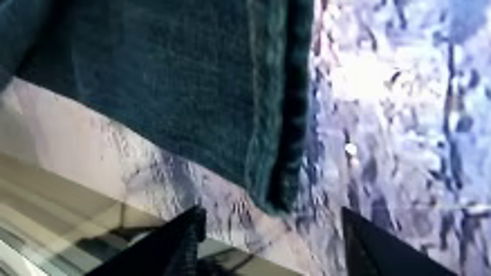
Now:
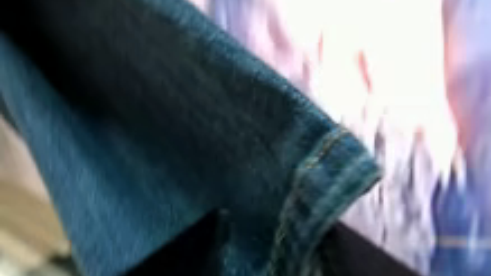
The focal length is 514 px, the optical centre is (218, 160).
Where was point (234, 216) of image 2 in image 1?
moved
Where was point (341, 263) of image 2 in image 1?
on the gripper
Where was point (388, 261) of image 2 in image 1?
on the gripper
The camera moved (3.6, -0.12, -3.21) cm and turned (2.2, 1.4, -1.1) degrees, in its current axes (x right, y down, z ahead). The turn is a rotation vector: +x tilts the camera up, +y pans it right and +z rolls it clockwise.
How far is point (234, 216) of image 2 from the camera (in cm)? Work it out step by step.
In image 1: it moved, so can't triangulate
Estimated depth ≈ 16.3 cm
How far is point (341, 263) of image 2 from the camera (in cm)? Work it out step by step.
In image 1: it moves with the camera, so can't triangulate
Estimated depth ≈ 12.3 cm
